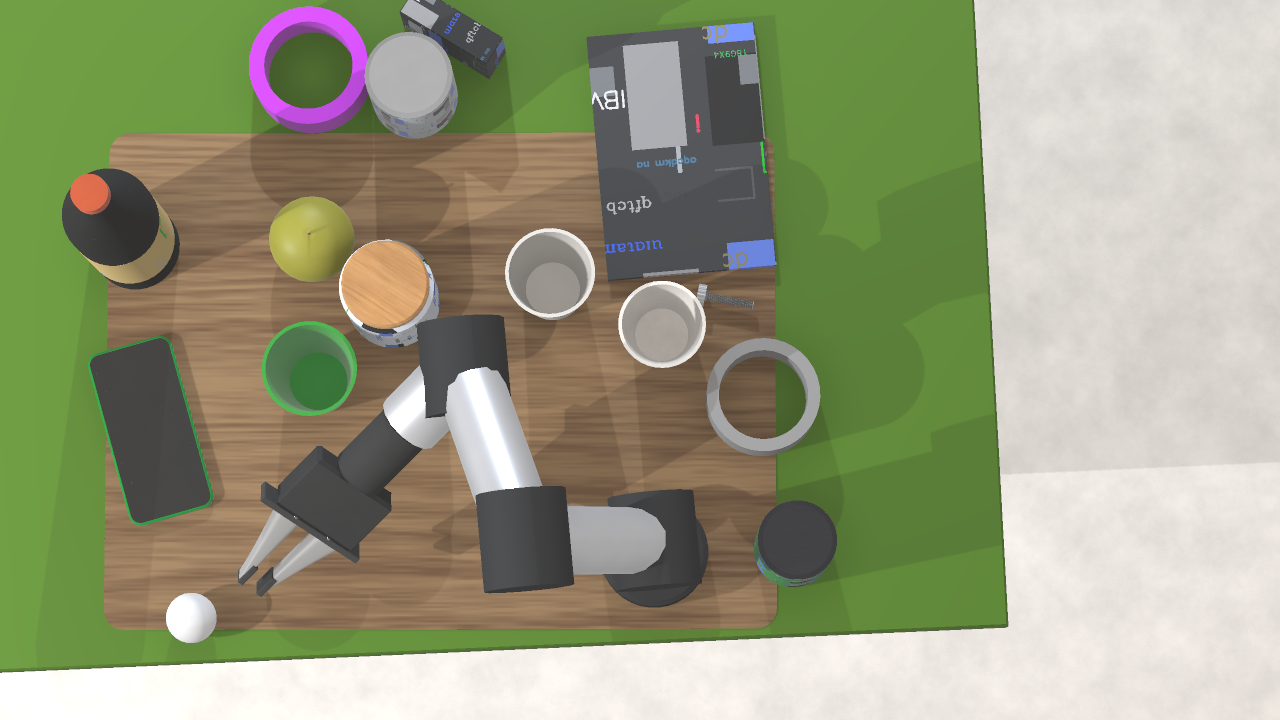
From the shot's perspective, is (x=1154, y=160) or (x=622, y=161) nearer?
(x=622, y=161)

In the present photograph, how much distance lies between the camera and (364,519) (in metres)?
3.341

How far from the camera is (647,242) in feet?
11.520

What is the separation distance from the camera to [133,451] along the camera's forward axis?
11.460 feet

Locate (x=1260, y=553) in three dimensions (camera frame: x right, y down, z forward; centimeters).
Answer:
(65.5, 20.4, 429.5)

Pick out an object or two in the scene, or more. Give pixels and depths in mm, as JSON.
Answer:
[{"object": "cup", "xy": [550, 273], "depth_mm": 3515}, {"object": "phone", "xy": [150, 430], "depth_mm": 3495}]

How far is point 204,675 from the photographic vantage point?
428.1 centimetres

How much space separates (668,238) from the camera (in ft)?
11.521

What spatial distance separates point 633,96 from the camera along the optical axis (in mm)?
3526

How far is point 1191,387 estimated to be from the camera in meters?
4.315

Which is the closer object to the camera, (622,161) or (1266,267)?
(622,161)

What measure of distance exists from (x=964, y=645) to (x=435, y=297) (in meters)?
1.048

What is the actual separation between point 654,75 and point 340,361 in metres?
0.368

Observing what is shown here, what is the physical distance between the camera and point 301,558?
336.3 cm

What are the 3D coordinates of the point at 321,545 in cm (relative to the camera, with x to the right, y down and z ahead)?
(-26.3, 15.3, 335.5)

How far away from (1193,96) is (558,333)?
109.9cm

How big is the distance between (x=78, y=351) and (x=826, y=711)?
109.1 centimetres

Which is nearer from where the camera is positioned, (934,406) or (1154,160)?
(934,406)
